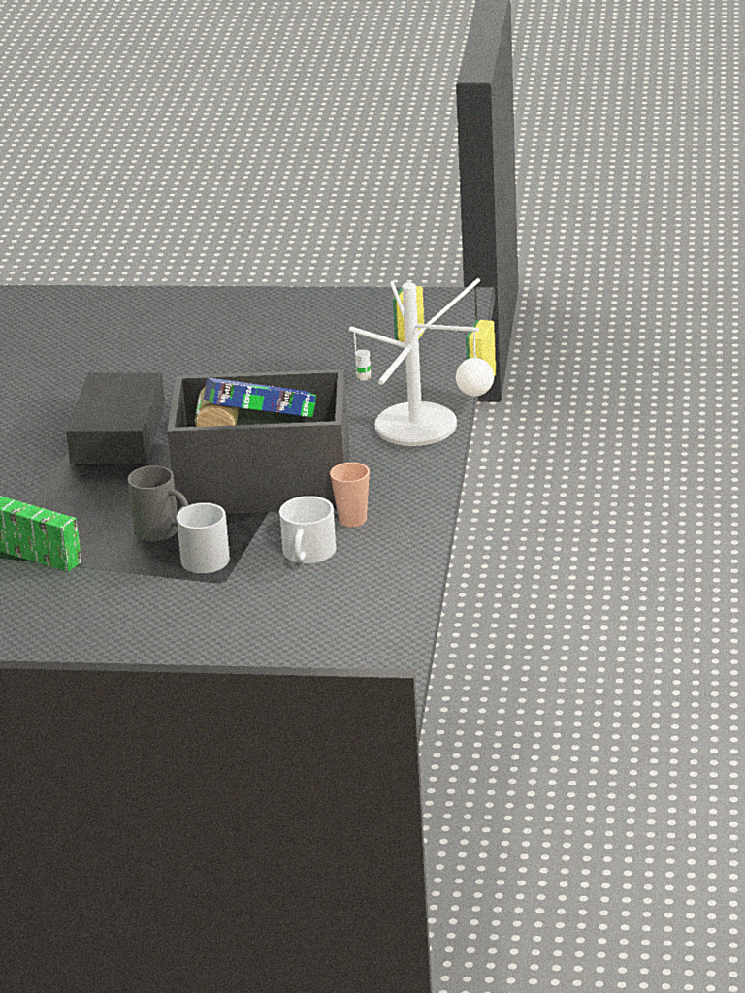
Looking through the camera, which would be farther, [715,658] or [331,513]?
[715,658]

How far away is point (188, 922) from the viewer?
4306 millimetres

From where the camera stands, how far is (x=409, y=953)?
4287mm

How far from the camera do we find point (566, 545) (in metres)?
5.961

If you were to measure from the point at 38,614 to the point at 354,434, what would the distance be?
763 mm

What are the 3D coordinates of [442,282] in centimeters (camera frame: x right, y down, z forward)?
(18.3, -55.8, 710.2)

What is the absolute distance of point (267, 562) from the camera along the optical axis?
181.79 inches

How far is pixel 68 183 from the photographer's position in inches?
305.90

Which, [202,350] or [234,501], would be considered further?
[202,350]

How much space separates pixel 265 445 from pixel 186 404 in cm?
24.3

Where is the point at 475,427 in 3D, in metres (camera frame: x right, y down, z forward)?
(0.244, -0.164, 6.435)

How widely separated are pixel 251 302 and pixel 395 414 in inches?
23.25

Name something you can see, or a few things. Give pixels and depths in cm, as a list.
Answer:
- battery (363, 365): 491.3 cm
- mug (203, 537): 456.3 cm

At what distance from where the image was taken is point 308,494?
4.740 meters

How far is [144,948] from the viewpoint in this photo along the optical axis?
14.255 ft

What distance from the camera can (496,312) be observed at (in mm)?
6405

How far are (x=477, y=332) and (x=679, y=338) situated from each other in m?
1.920

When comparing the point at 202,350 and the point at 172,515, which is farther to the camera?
the point at 202,350
